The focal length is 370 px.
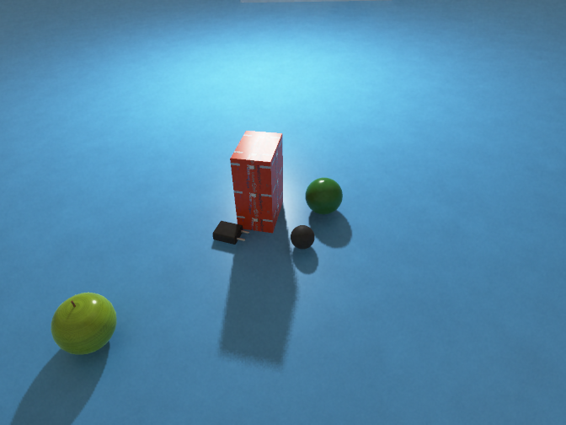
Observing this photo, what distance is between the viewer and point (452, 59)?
129.7 centimetres

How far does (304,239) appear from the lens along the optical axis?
60.0 cm

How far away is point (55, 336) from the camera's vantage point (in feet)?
1.448

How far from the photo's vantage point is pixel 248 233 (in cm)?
64.2

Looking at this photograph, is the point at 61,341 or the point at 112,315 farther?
the point at 112,315

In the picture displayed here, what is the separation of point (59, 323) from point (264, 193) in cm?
33.6

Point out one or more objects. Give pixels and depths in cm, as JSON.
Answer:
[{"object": "ball", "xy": [302, 237], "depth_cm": 60.0}, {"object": "plug", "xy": [228, 233], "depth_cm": 63.1}, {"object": "box", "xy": [258, 180], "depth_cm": 58.6}]

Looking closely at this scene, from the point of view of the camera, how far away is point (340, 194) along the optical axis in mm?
662

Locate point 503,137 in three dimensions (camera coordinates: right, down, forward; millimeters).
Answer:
(506, -172, 896)

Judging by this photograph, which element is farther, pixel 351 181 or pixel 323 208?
pixel 351 181

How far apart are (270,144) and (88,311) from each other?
0.355 m

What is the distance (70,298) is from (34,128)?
733mm

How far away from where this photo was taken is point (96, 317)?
1.479 ft

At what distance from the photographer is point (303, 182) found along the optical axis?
2.526ft

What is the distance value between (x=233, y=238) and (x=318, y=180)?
0.592 feet

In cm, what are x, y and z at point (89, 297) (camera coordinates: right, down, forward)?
(-25.0, 10.9, 46.6)

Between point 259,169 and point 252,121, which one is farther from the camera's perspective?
point 252,121

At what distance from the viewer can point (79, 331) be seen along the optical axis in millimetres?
437
